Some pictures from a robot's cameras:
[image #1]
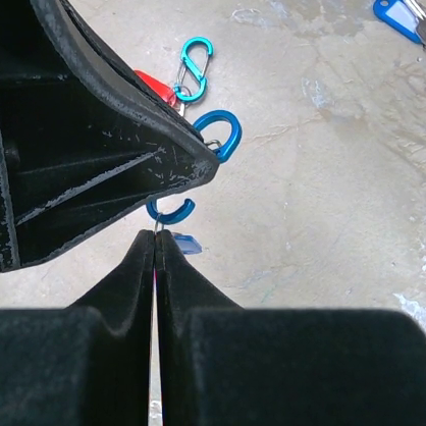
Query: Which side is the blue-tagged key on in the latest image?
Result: Right
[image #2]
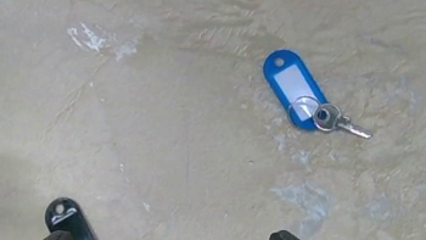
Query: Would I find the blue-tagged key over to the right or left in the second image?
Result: Right
